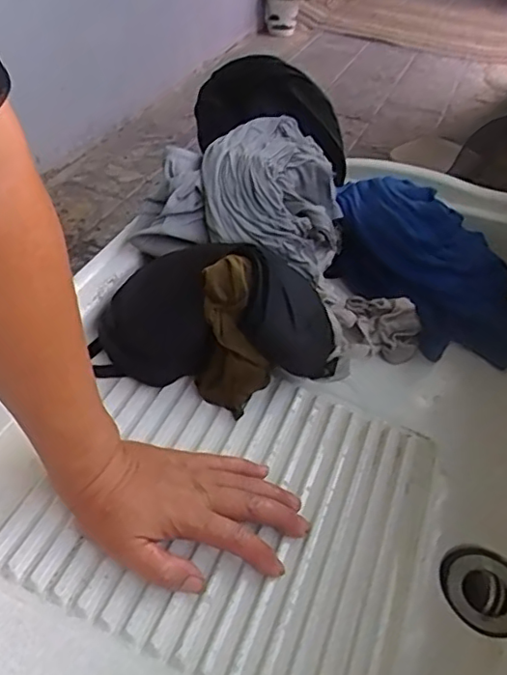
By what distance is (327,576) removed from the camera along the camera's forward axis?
0.429 m

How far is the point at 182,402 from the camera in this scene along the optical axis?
1.694 ft

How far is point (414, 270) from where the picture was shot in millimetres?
623

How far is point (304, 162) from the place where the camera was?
576 millimetres

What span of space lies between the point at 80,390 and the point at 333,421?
248 mm

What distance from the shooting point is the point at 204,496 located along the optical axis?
0.417 meters

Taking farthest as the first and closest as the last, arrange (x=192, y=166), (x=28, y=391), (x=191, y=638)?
(x=192, y=166)
(x=191, y=638)
(x=28, y=391)

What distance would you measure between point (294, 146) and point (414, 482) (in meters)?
0.357

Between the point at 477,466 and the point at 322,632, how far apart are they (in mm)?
213

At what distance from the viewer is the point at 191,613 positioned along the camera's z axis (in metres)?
0.389

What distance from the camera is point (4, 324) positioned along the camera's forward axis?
1.001 ft

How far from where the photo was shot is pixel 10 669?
0.345 metres

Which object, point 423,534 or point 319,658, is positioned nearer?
point 319,658

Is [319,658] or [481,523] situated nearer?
[319,658]

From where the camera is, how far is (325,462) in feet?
1.638

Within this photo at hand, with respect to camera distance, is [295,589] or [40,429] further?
[295,589]

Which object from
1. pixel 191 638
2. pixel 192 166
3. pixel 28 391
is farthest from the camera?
pixel 192 166

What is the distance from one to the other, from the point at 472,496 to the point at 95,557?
0.999 feet

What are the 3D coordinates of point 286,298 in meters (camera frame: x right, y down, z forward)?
(0.026, -0.031, 0.494)

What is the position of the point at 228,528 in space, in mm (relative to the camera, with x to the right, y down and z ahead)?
(-17, 128, 404)

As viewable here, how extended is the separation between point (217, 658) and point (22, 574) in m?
0.135

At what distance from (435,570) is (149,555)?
217 millimetres

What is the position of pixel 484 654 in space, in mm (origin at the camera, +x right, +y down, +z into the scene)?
(156, 215, 416)
